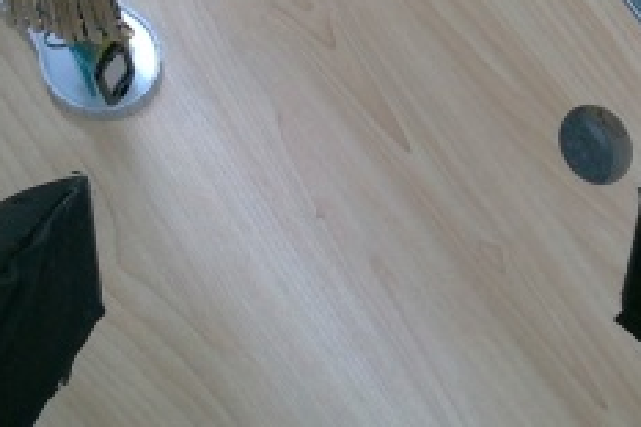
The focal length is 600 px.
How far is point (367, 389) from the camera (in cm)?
29.8
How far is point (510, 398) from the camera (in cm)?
31.3
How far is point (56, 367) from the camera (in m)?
0.078
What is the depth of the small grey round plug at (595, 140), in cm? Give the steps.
Actual size ~ 4.9 cm
Edge pixels: (595, 106), (595, 183)
Apparent size = 183 - 106 = 77 px
Distance = focal length * actual size / apparent size = 600 * 4.9 / 77 = 38.2 cm
